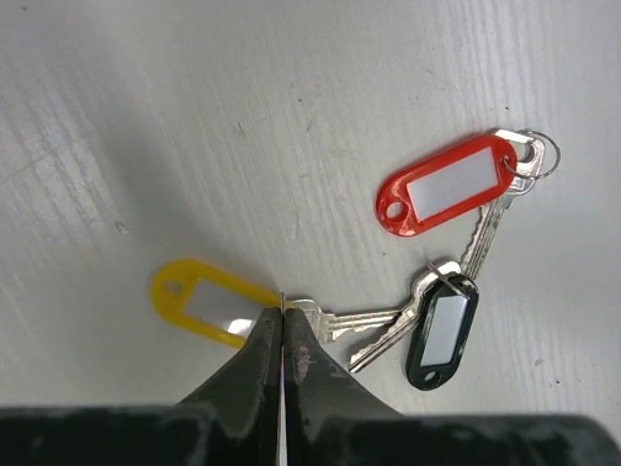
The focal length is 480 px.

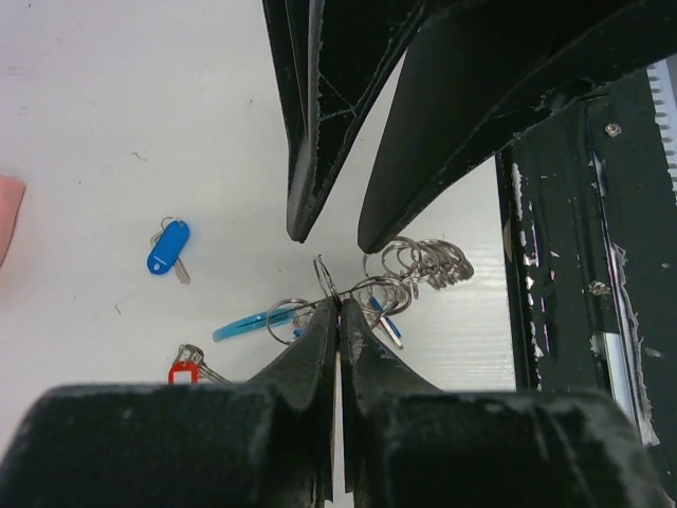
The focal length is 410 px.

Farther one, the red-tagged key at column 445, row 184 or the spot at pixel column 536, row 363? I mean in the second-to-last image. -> spot at pixel column 536, row 363
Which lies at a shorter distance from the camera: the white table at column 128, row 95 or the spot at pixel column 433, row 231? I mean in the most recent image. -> spot at pixel column 433, row 231
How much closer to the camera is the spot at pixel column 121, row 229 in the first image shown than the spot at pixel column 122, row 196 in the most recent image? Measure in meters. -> 0.223
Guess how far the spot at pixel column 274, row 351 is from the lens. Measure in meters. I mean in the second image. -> 0.309
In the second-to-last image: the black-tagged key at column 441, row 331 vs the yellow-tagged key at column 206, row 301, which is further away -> black-tagged key
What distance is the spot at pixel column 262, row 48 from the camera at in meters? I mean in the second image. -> 0.379
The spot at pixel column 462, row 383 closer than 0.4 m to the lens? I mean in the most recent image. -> yes
